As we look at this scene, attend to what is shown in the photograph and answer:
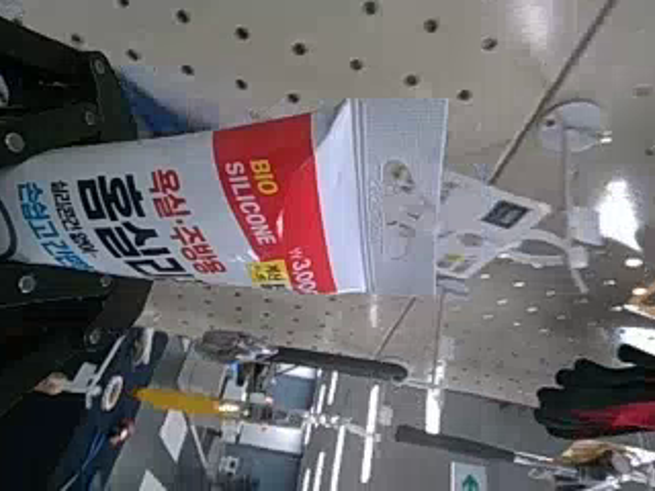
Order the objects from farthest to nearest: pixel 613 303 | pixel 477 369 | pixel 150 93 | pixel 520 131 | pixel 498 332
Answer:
pixel 477 369
pixel 498 332
pixel 613 303
pixel 150 93
pixel 520 131

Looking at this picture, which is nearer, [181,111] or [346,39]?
[346,39]

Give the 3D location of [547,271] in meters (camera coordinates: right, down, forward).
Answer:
(0.168, 0.020, 0.327)

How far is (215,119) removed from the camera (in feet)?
0.877

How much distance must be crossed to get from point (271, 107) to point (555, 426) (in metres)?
0.329

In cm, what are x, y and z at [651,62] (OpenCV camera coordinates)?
(15.1, -8.6, 19.5)

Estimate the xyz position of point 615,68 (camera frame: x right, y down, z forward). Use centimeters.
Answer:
(13.6, -8.4, 20.1)

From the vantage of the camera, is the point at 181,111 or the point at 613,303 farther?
the point at 613,303

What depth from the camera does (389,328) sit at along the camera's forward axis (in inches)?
17.44

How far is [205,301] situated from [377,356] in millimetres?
199

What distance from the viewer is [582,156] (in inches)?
9.53

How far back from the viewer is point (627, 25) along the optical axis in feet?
0.608

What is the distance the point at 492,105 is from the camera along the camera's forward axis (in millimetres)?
227

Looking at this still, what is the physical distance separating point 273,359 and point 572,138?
0.232 metres

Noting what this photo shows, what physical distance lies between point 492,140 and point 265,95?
0.422 feet

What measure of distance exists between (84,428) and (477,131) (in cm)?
164.5

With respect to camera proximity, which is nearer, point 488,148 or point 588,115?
point 588,115

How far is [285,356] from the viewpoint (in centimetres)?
31.1

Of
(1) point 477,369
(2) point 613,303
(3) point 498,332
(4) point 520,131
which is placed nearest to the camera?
(4) point 520,131

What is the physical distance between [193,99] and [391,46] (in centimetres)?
11.7

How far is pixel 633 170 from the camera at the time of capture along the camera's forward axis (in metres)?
0.243

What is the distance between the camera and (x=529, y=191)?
270mm

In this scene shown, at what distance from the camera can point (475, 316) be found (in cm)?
39.7
